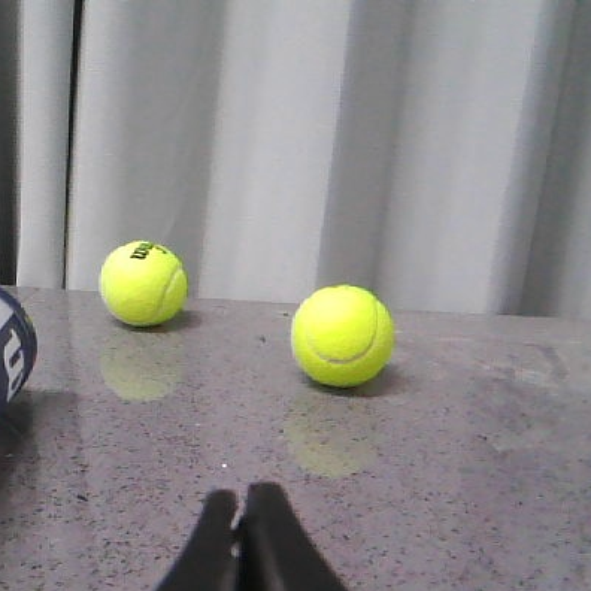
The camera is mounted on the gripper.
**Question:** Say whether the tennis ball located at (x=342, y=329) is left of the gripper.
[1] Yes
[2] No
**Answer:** 2

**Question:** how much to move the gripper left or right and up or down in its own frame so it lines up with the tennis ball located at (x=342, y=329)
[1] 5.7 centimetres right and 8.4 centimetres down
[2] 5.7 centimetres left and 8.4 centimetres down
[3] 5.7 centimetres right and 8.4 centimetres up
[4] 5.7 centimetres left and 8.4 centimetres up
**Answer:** 1

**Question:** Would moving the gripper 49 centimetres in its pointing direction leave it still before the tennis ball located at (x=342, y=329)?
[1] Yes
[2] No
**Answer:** 2

